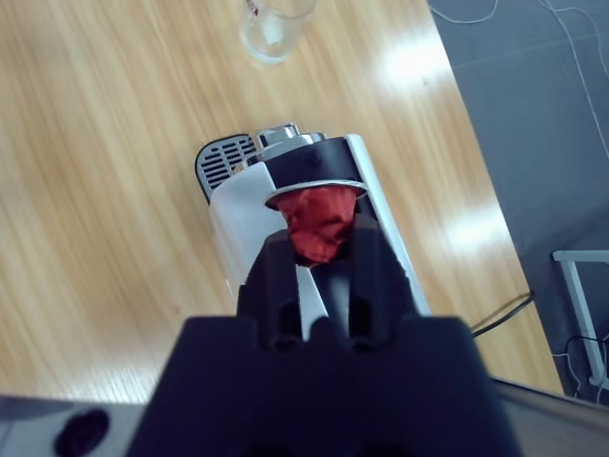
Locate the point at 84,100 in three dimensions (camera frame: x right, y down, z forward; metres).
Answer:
(-0.214, -0.125, 0.333)

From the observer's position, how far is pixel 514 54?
1589 millimetres

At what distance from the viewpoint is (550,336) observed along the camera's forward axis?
58.49 inches

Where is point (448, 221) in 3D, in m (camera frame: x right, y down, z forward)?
(0.206, -0.009, 0.455)

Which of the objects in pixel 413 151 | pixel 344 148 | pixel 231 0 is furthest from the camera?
pixel 413 151

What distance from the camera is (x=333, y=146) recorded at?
179mm

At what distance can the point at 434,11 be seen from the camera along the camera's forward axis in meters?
1.457

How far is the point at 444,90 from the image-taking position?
471 millimetres

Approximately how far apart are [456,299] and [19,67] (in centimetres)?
56.2

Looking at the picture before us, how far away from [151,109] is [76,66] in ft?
0.251

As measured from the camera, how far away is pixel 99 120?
335 millimetres

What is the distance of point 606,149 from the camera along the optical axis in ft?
5.757

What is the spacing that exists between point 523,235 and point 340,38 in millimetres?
1487

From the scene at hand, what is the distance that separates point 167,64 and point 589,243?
211.7 cm

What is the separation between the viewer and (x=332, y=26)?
42.2 centimetres

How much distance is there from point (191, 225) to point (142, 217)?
46 millimetres

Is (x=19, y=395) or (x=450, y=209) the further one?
(x=450, y=209)

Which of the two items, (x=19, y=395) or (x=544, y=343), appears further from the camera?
(x=544, y=343)

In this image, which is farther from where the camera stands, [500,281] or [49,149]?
[500,281]

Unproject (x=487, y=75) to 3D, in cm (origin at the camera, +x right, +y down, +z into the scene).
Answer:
(87.1, -72.9, 152.2)

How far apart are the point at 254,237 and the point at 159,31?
12.15 inches

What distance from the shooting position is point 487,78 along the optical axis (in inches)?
59.83

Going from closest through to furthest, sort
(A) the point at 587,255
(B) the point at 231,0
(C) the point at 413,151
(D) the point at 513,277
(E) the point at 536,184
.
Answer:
(B) the point at 231,0 < (C) the point at 413,151 < (D) the point at 513,277 < (A) the point at 587,255 < (E) the point at 536,184
